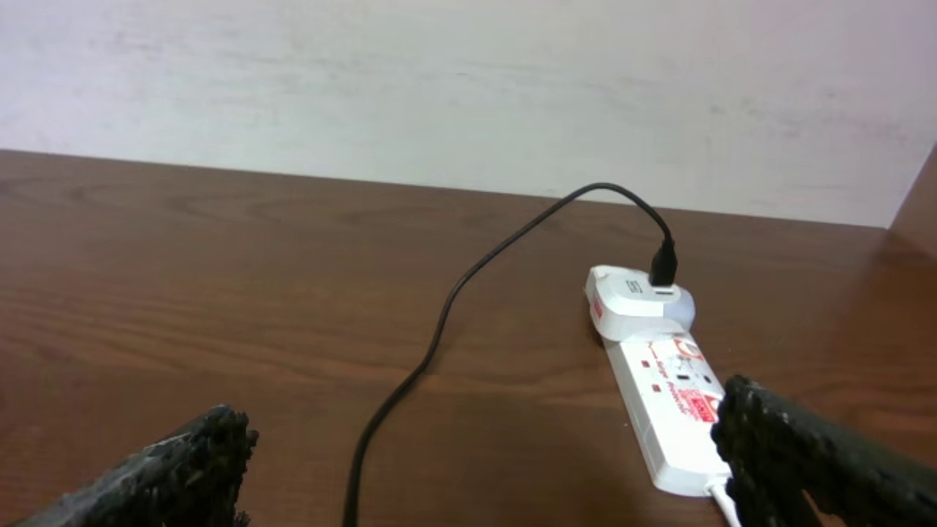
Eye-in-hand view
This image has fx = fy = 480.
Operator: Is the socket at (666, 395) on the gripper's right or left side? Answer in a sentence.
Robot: From the hand's current position, the socket at (666, 395) is to the right.
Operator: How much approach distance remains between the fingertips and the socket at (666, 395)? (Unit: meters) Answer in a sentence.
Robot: In the pointing direction, the distance still to close between the jaws and the socket at (666, 395) is 0.17 m.
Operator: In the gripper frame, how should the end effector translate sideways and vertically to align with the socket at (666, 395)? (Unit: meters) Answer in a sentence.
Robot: In the gripper's frame, pointing the fingers straight at the socket at (666, 395) calls for a shift of 0.13 m right and 0.13 m down.
